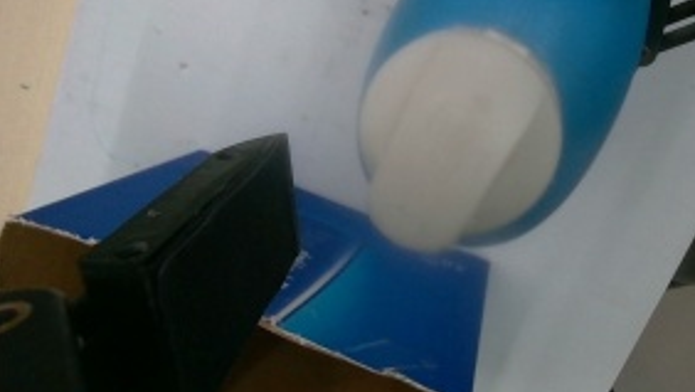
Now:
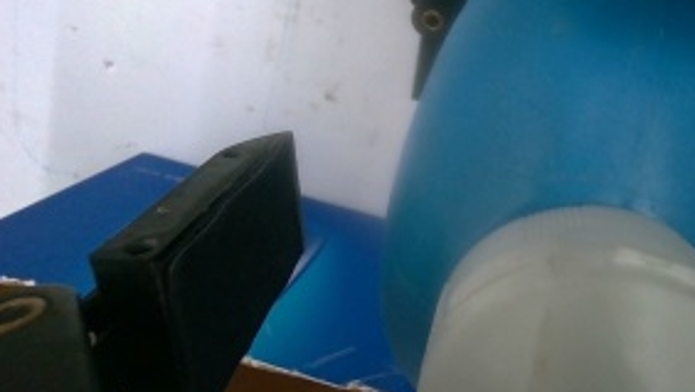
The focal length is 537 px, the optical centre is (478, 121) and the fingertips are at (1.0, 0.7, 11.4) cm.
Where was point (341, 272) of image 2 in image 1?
[376, 274]
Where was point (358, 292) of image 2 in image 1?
[392, 293]
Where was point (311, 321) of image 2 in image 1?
[351, 312]
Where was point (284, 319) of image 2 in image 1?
[328, 306]
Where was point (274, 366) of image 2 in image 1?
[320, 346]
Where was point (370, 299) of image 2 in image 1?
[403, 301]
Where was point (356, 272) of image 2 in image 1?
[389, 275]
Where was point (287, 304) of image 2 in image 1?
[330, 294]
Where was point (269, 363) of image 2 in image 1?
[316, 343]
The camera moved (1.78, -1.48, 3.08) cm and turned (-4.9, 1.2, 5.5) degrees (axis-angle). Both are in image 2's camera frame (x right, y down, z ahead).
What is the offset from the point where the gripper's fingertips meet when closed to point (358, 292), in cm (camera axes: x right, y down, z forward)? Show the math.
In image 1: (392, 293)
Lens distortion: small
Without the rotation = (392, 293) rotated by (4.9, -1.2, -5.5) degrees = (397, 252)
Disparity in y = 252 − 292 = -40 px
Pixels from centre = 252 − 121 = 131 px
Depth = (focal length × move down − pixels from centre × move ahead) ÷ disparity = (537 × (-1.48) − 131 × 3.08) ÷ (-40) = (-794.76 − 403.48) ÷ (-40) = -1198.24 ÷ (-40) = 30.0 cm
Right of the camera = (x − centre x) × depth ÷ focal length = (358 − 478) × 30.0 ÷ 537 = -6.7 cm
Down from the camera = (y − centre y) × depth ÷ focal length = (292 − 121) × 30.0 ÷ 537 = 9.6 cm
From the fingertips = (right, down, depth) − fingertips = (-6.7, 9.6, 30.0) − (1.0, 0.7, 11.4) = (-7.7, 8.9, 18.6) cm
Would the fingertips close on that exact spot? no
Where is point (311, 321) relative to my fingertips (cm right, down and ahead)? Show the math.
In image 1: (351, 312)
Lens distortion: small
Without the rotation = (351, 312) rotated by (4.9, -1.2, -5.5) degrees = (359, 274)
Disparity in x = 359 − 311 = 48 px
Pixels from centre = 359 − 478 = -119 px
Depth = (focal length × move right − pixels from centre × move ahead) ÷ disparity = (537 × 1.78 − (-119) × 3.08) ÷ 48 = (955.86 − (-366.52)) ÷ 48 = 1322.38 ÷ 48 = 27.5 cm
Right of the camera = (x − centre x) × depth ÷ focal length = (311 − 478) × 27.5 ÷ 537 = -8.6 cm
Down from the camera = (y − centre y) × depth ÷ focal length = (321 − 121) × 27.5 ÷ 537 = 10.2 cm
From the fingertips = (right, down, depth) − fingertips = (-8.6, 10.2, 27.5) − (1.0, 0.7, 11.4) = (-9.6, 9.5, 16.1) cm
Would the fingertips close on that exact spot? no
